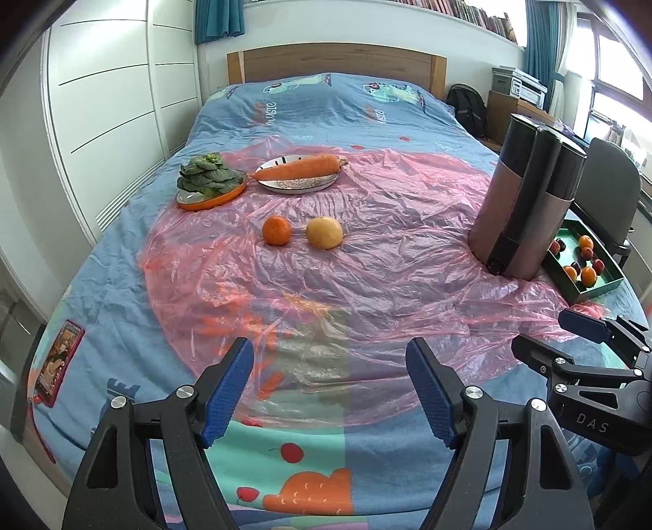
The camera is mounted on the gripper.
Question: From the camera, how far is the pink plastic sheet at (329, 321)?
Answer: 10.7 inches

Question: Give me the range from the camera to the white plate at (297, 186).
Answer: 19.2 inches

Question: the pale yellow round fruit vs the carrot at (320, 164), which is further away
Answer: the carrot

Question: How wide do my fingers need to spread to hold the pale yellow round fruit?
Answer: 2.1 inches

